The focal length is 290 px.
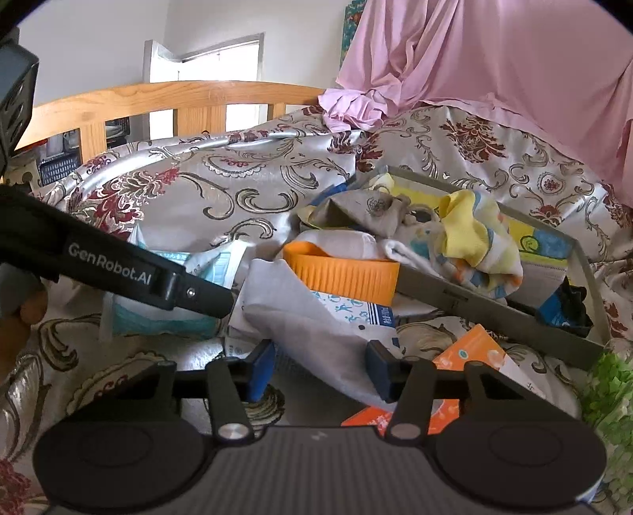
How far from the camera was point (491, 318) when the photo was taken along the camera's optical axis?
0.227 metres

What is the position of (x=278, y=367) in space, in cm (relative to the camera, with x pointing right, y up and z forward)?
(-2.7, -6.0, 18.4)

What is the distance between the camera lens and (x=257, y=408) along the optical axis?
157 mm

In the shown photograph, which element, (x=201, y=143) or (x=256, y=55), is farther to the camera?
(x=256, y=55)

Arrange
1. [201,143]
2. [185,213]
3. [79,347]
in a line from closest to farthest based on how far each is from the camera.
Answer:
[79,347] < [185,213] < [201,143]

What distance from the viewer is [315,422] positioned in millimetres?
155

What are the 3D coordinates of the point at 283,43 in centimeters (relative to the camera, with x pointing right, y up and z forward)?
(-18.2, 113.5, 110.1)

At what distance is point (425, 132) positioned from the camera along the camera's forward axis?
21.69 inches

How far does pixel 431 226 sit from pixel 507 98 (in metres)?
0.731

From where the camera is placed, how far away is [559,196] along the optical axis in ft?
1.275

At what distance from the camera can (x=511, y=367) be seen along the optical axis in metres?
0.157

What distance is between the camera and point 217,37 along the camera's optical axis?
128.0 centimetres

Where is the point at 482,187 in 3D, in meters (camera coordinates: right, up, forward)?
(0.282, 0.153, 0.440)

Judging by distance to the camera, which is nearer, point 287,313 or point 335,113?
point 287,313

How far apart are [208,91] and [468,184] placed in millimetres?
514

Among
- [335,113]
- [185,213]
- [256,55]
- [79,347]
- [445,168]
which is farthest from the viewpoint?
[256,55]

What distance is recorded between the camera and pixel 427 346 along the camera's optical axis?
0.207 m

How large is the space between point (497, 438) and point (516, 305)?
0.739ft

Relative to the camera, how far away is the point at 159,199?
23.3cm

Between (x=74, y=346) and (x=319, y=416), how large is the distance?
16.8 cm

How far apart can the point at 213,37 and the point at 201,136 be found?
155.0cm

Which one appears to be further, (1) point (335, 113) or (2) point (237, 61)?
(2) point (237, 61)

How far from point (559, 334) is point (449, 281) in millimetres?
119
